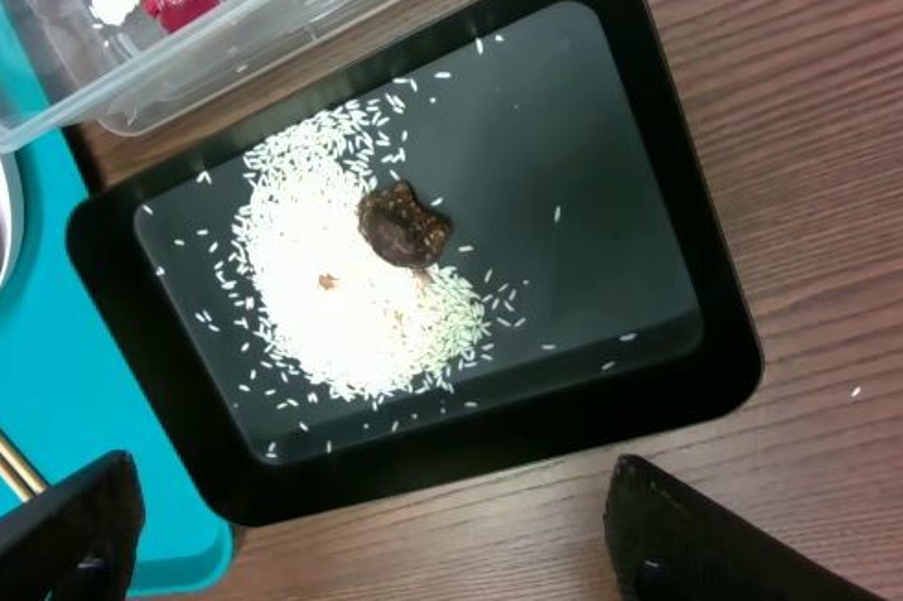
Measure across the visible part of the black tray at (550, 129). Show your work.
Actual span ≈ 19.4 cm
Opposite edges: (339, 73), (473, 474)
Span in the image = √((473 − 339)² + (474 − 73)²) = 423 px
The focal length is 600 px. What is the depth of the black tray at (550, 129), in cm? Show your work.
Distance from the camera = focal length × actual span ÷ span in the image = 600 × 19.4 ÷ 423 = 27.5 cm
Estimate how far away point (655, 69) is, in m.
0.217
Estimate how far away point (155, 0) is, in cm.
23.0
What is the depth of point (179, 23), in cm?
23.2
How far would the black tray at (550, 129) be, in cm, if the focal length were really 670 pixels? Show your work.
Distance from the camera = focal length × actual span ÷ span in the image = 670 × 19.4 ÷ 423 = 30.7 cm
